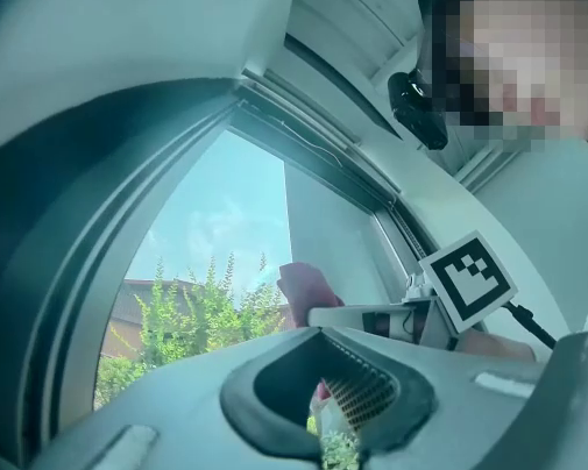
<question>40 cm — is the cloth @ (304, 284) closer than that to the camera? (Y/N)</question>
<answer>Y</answer>
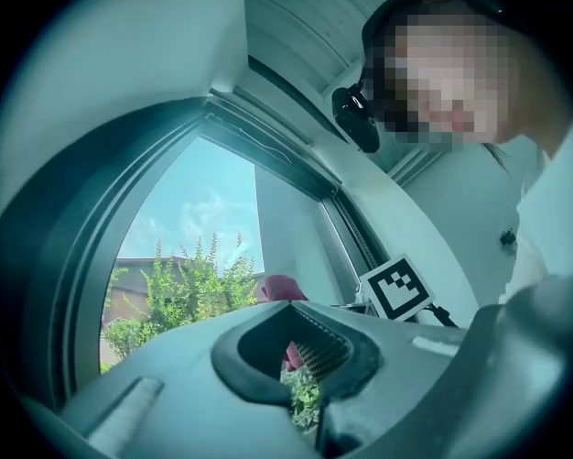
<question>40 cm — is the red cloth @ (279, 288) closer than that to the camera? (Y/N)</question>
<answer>Y</answer>
